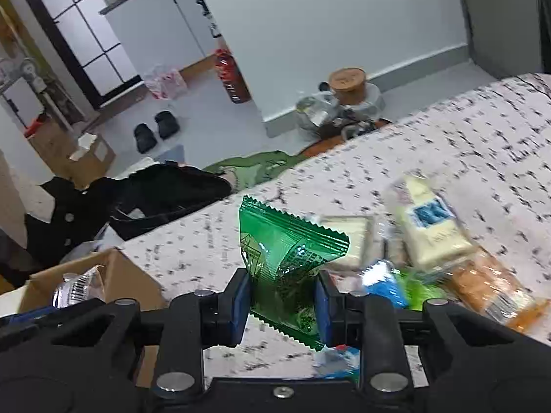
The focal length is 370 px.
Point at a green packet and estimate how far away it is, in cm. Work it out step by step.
Location: (283, 248)
Endpoints: (263, 321), (304, 219)
Apparent span = √((304 − 263)² + (321 − 219)²) = 110 px
Real span ≈ 4.2 cm
Distance from the camera = focal length × real span / apparent span = 370 × 4.2 / 110 = 14.1 cm
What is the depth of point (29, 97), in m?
2.302
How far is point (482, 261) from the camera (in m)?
0.244
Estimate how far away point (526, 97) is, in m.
0.353
